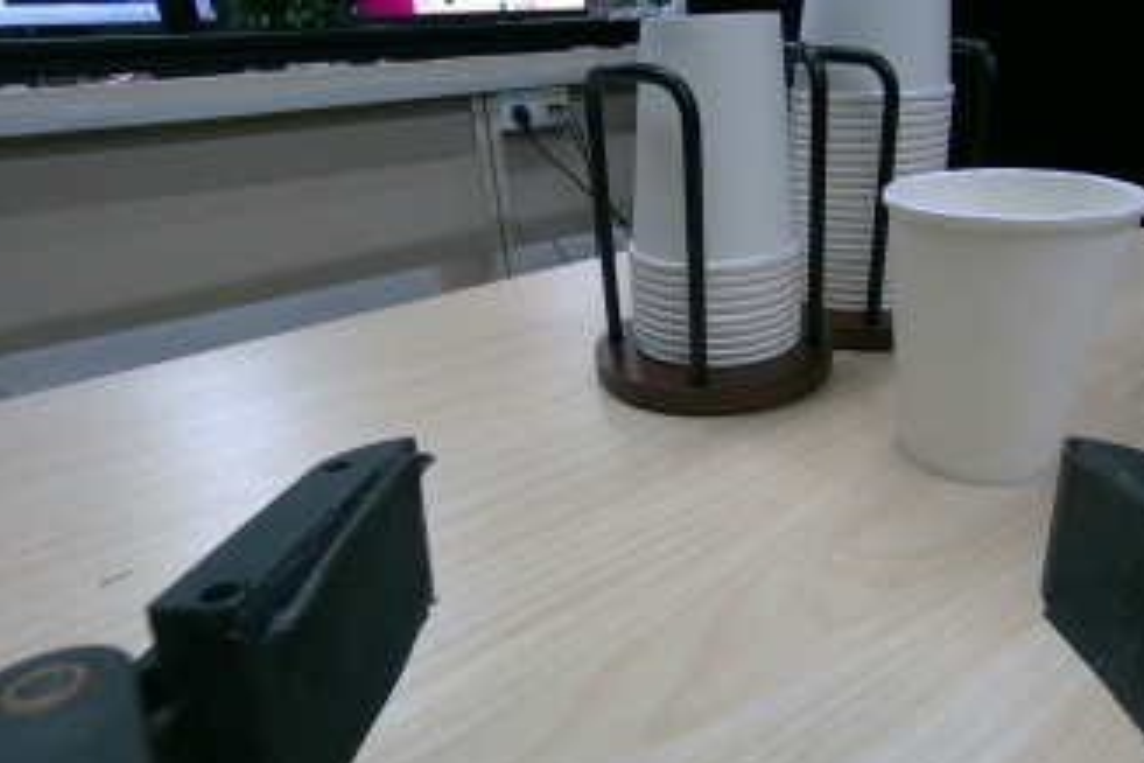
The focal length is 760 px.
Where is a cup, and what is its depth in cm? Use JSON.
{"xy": [1009, 323], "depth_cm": 22.4}
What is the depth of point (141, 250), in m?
1.36
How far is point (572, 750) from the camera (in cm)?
16.6
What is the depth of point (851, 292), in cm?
36.4
